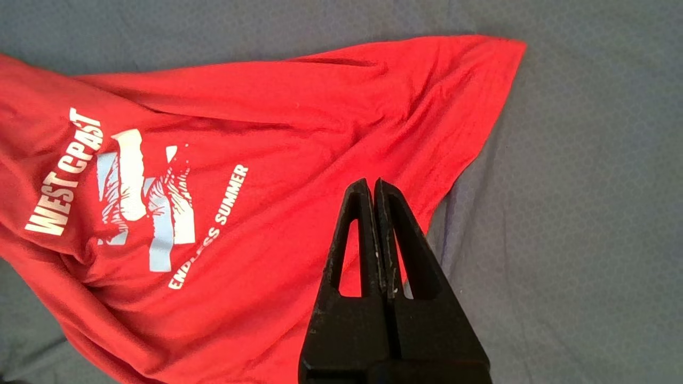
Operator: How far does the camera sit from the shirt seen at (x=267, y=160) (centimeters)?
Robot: 31.0 cm, roughly.
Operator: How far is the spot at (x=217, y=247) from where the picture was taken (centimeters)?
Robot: Roughly 30.9 cm from the viewpoint.
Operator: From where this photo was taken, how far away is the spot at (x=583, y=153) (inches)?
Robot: Approximately 11.5 in.
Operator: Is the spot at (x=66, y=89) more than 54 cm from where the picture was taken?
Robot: no
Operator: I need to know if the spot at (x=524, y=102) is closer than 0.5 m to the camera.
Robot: yes
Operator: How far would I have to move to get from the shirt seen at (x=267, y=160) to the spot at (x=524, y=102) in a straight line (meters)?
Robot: Somewhere around 0.232 m.
